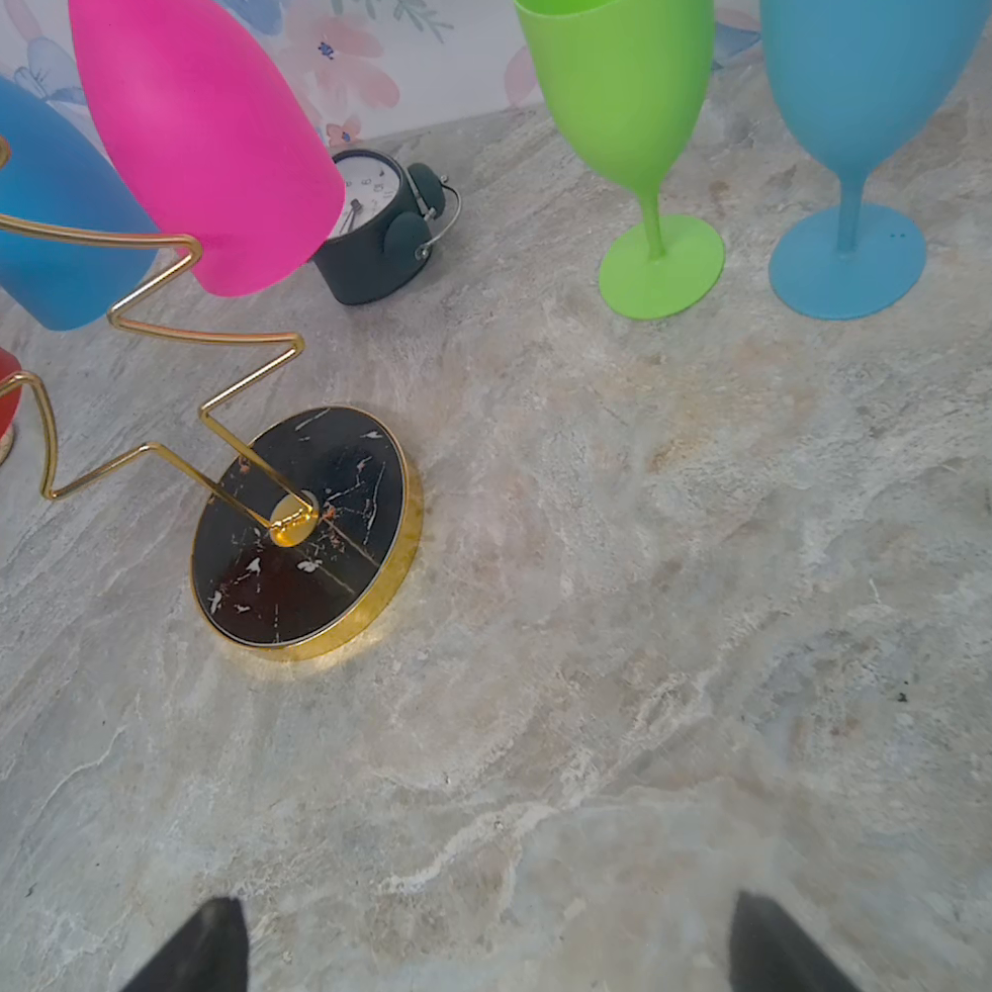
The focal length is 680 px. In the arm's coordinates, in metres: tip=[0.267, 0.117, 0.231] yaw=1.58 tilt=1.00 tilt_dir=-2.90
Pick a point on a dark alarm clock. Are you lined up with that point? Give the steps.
Dark alarm clock: pixel (372, 254)
Going straight down, the gripper lands at: (667, 935)
Gap right in the image: about -0.138 m
Gap up in the image: about 0.381 m
Image right, in the arm's axes = (cos(yaw), sin(yaw)) = (cos(1.58), sin(1.58)) = (-0.009, 1.000)
Image up, in the arm's axes = (-sin(yaw), cos(yaw)) = (-1.000, -0.009)
Move = gap right * image right + gap up * image up = -0.138 * (-0.009, 1.000) + 0.381 * (-1.000, -0.009) = (-0.380, -0.141) m
Goal = tip + move = (0.267, 0.117) + (-0.380, -0.141) = (-0.113, -0.024) m
Length of the move = sqrt((-0.380)^2 + (-0.141)^2) = 0.405 m
Lined up (within 0.02 m)? 0.405 >= 0.02, so no
